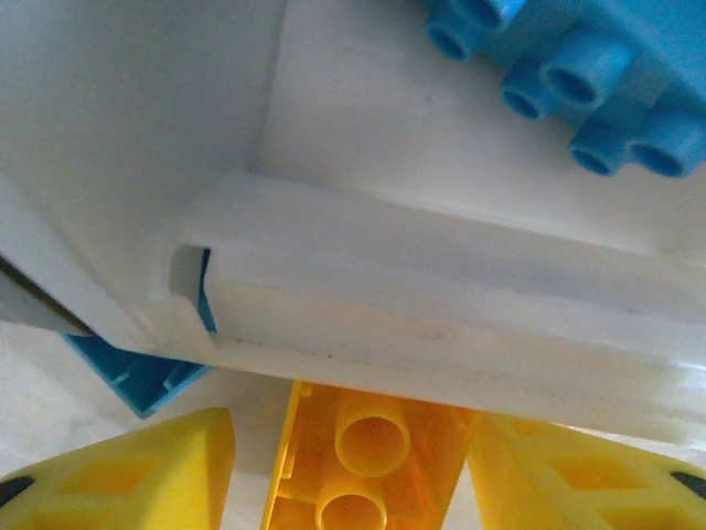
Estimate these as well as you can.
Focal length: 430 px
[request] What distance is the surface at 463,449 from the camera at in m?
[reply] 0.080 m
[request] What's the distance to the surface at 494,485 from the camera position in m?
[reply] 0.075 m
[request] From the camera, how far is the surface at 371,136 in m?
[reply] 0.081 m
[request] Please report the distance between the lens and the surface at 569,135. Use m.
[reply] 0.081 m
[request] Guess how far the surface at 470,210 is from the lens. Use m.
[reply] 0.084 m
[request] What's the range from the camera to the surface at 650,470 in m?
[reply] 0.063 m
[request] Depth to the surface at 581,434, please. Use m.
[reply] 0.074 m
